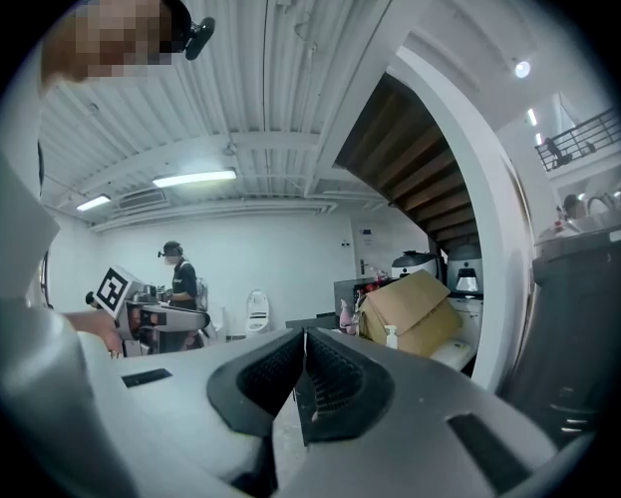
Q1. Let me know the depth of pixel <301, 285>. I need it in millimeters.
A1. Estimated at 2884 millimeters.

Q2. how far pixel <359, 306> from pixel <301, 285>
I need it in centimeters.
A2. Estimated: 174.8 centimeters.

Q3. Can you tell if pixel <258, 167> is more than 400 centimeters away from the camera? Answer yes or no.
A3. no

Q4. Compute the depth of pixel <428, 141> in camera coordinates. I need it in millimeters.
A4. I'd estimate 1092 millimeters.

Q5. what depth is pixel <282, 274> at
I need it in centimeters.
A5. 283.5 centimeters.

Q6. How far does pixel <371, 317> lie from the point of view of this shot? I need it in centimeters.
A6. Maybe 80.2 centimeters.

